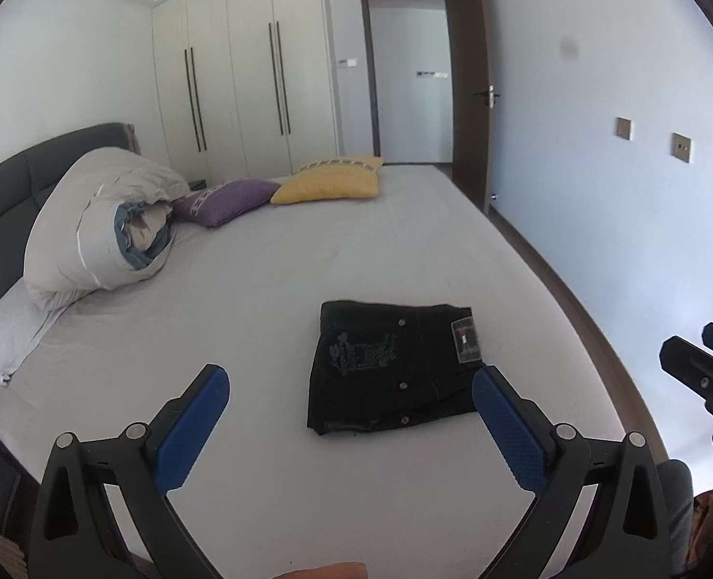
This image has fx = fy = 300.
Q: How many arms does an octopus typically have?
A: Eight arms
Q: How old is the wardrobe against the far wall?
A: The age of the wardrobe cannot be determined from the photo.
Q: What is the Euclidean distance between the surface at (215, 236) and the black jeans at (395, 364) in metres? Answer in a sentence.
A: As the crow flies, the surface at (215, 236) to the black jeans at (395, 364) is 0.87 meters.
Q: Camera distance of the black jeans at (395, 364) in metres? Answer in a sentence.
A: The photo places the black jeans at (395, 364) at a depth of 0.52 meters.
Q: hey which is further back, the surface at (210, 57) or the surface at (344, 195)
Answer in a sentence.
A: Of the surface at (210, 57) and the surface at (344, 195), the more distant from the viewpoint is the surface at (210, 57).
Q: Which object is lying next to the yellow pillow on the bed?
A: A purple pillow
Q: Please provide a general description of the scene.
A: The photo shows a bedroom with a large bed covered by a pale sheet, on which a folded black garment has been placed. A light-coloured wardrobe and an open brown door are visible in the background. The two jaws of a gripper with blue pads extend into the foreground.
